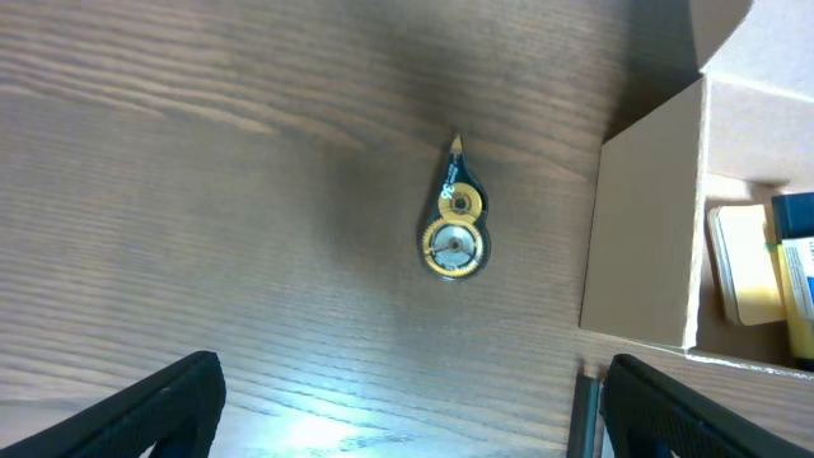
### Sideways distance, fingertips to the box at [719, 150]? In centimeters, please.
Right by 20.5 cm.

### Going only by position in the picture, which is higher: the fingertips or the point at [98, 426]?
The fingertips.

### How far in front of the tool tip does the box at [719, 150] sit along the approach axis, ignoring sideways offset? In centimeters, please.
19.6 cm.

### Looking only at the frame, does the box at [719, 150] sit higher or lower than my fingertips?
Higher.

